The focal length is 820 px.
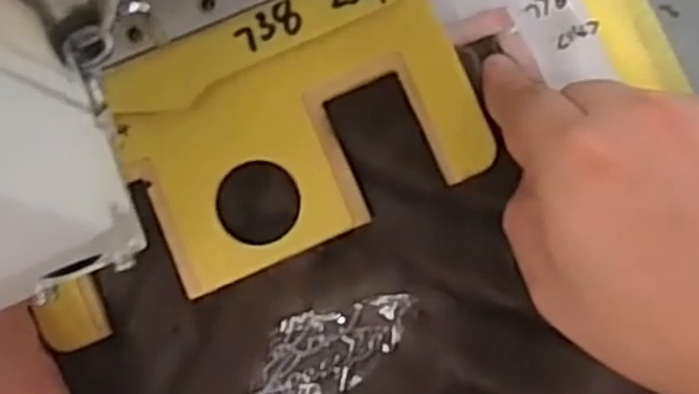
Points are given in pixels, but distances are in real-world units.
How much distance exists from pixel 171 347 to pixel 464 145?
133mm

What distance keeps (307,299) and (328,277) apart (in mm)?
11

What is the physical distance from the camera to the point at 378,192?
31.6cm

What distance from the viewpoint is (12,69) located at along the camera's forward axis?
0.432 feet

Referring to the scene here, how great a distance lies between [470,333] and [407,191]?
5.7 cm

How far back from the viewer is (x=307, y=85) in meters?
0.313

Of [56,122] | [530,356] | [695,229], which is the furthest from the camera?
[530,356]

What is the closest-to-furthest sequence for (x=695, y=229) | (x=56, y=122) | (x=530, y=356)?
(x=56, y=122), (x=695, y=229), (x=530, y=356)

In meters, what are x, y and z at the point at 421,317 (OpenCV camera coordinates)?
(0.027, 0.044, 0.312)

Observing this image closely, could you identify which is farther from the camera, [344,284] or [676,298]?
[344,284]

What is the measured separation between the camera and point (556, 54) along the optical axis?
33.1 centimetres

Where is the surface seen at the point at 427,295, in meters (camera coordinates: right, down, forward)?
(0.029, 0.036, 0.311)

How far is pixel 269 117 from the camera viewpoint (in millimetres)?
313

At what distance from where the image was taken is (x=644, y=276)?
0.796 feet

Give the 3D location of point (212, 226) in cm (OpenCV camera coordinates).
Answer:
(-5.2, 1.1, 31.3)

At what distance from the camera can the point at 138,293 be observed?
31.5 cm

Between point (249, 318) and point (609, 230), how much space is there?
0.140 meters

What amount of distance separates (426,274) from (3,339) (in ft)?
0.485

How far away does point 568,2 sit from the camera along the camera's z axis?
13.08 inches

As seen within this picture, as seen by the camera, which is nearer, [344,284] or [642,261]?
[642,261]

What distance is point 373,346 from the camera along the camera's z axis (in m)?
0.319

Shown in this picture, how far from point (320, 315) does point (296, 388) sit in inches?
1.13
